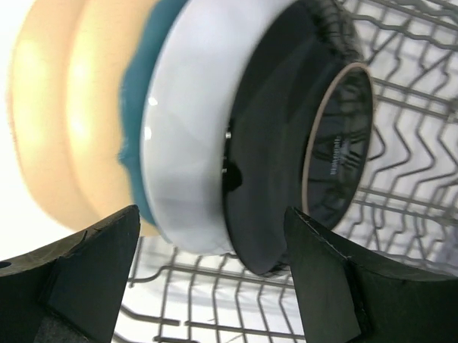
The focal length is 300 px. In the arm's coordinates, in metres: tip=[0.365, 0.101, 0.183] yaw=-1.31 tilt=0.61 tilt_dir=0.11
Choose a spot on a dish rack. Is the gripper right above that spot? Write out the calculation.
Dish rack: pixel (189, 305)
Spot straight below the gripper: (207, 193)
Error right in the image ≈ -0.017 m
Error up in the image ≈ -0.181 m
Image right, in the arm's axes = (cos(yaw), sin(yaw)) = (cos(-1.31), sin(-1.31)) = (0.258, -0.966)
Image up, in the arm's axes = (-sin(yaw), cos(yaw)) = (0.966, 0.258)
Move = error right × image right + error up × image up = -0.017 × (0.258, -0.966) + (-0.181) × (0.966, 0.258) = (-0.179, -0.030) m
New position = tip + move = (0.365, 0.101) + (-0.179, -0.030) = (0.186, 0.071) m
Length of the move = √((-0.179)² + (-0.030)²) = 0.181 m
Lined up (within 0.02 m)? 0.181 ≥ 0.02, so no
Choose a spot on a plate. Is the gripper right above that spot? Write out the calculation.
Plate: pixel (214, 36)
Spot straight below the gripper: (207, 193)
Error right in the image ≈ 0.004 m
Error up in the image ≈ 0.085 m
Image right, in the arm's axes = (cos(yaw), sin(yaw)) = (cos(-1.31), sin(-1.31)) = (0.258, -0.966)
Image up, in the arm's axes = (-sin(yaw), cos(yaw)) = (0.966, 0.258)
Move = error right × image right + error up × image up = 0.004 × (0.258, -0.966) + 0.085 × (0.966, 0.258) = (0.083, 0.018) m
New position = tip + move = (0.365, 0.101) + (0.083, 0.018) = (0.448, 0.119) m
Length of the move = √(0.083² + 0.018²) = 0.085 m
Lined up (within 0.02 m)? 0.085 ≥ 0.02, so no
